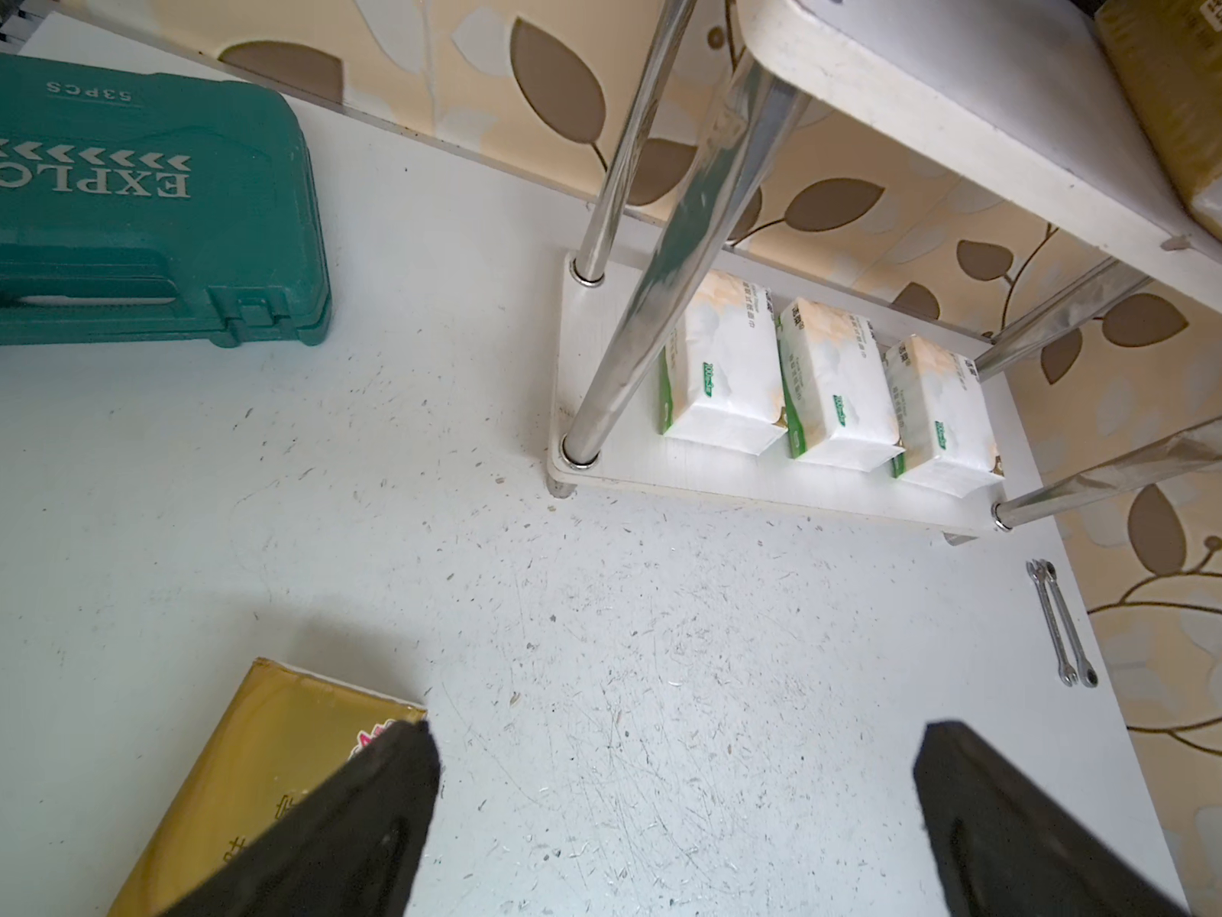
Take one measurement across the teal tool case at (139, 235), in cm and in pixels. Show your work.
Actual span ≈ 17.9 cm
Endpoints: (139, 75), (139, 339)
Span in the image = 339 - 75 = 264 px
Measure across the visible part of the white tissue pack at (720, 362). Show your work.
Actual span ≈ 13.5 cm
Endpoints: (717, 271), (724, 447)
Span in the image = √((724 - 717)² + (447 - 271)²) = 176 px
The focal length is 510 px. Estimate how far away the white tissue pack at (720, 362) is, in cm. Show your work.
Depth = focal length × actual span / span in the image = 510 × 13.5 / 176 = 39.1 cm
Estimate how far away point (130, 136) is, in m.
0.330
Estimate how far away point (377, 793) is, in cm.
7.8
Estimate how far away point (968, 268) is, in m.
0.726
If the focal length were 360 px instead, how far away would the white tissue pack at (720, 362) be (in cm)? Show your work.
Depth = focal length × actual span / span in the image = 360 × 13.5 / 176 = 27.6 cm
